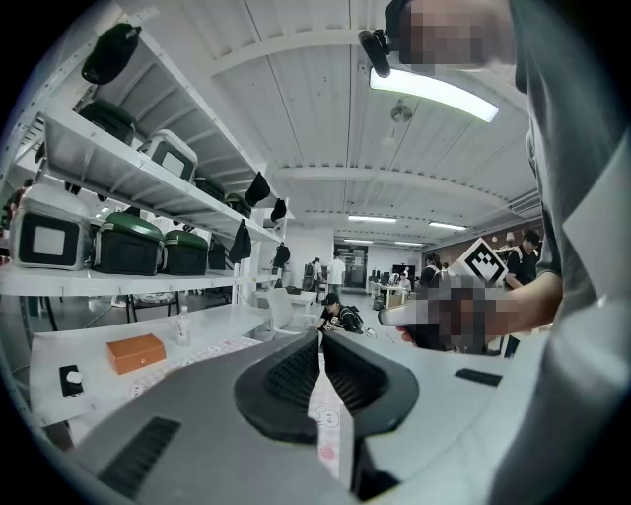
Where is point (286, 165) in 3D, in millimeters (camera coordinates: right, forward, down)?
(-555, 2391, -1608)

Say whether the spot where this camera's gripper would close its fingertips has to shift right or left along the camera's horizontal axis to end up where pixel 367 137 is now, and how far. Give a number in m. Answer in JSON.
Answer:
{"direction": "right", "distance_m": 0.645}

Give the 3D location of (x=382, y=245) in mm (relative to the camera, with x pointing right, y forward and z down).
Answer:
(2197, 4810, -334)

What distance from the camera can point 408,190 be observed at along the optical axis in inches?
103.20

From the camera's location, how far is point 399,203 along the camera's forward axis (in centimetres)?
320.3

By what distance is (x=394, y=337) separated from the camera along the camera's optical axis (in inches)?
89.57

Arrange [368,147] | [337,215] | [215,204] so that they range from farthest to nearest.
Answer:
[337,215] → [368,147] → [215,204]

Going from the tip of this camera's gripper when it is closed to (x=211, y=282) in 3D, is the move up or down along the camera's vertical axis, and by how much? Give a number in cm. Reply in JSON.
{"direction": "down", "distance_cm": 9.7}

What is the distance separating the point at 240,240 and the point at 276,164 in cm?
211.9

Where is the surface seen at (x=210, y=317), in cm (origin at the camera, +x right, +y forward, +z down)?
(-94.5, 109.0, 55.1)

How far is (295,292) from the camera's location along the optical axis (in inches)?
81.50

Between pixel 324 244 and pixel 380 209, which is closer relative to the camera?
pixel 380 209

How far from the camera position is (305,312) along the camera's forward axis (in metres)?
1.819

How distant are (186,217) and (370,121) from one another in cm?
211.0

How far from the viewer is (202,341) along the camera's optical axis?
0.664 m

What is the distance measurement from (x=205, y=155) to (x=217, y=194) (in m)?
0.335

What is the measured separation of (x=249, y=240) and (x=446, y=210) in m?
4.378

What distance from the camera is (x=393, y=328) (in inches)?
103.38

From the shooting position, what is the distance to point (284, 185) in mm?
2993

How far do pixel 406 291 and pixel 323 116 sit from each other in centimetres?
456.0

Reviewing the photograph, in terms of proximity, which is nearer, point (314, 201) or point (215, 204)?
point (215, 204)

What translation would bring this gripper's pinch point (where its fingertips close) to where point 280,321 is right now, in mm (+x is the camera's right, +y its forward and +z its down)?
(-355, 1198, 570)

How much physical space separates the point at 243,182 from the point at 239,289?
1.317 meters

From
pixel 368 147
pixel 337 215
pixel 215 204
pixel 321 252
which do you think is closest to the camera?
pixel 215 204

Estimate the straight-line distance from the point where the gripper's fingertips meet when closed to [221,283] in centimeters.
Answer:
88.7

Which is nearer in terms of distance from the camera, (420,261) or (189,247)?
(189,247)

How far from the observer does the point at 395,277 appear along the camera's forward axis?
14.626 feet
